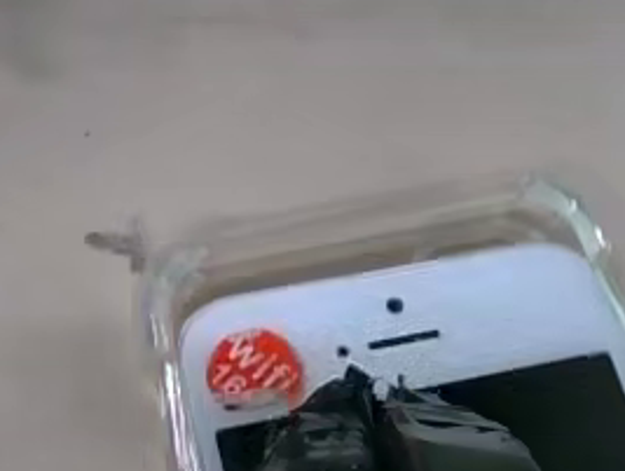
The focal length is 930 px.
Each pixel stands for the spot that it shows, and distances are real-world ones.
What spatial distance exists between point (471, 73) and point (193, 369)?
62mm

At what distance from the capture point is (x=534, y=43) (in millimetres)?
141

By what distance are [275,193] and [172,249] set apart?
16 mm

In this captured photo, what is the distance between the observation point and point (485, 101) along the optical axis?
0.446 feet

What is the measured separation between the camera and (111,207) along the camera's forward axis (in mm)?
120

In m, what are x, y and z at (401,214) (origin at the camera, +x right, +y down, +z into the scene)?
(0.012, -0.003, 0.128)

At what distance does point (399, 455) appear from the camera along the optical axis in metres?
0.076

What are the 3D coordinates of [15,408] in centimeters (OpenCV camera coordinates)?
(-3.5, 2.1, 10.7)

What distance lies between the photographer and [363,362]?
11.0 centimetres

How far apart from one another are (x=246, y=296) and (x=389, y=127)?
37mm

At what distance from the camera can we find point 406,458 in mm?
74

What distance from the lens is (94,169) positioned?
4.77 inches

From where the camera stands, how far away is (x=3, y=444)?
10.5 cm

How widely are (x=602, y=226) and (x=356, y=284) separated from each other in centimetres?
4.0

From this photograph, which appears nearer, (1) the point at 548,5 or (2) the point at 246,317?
(2) the point at 246,317

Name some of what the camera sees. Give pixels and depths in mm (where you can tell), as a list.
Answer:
- clear case (160, 296)
- phone (476, 322): 115 mm
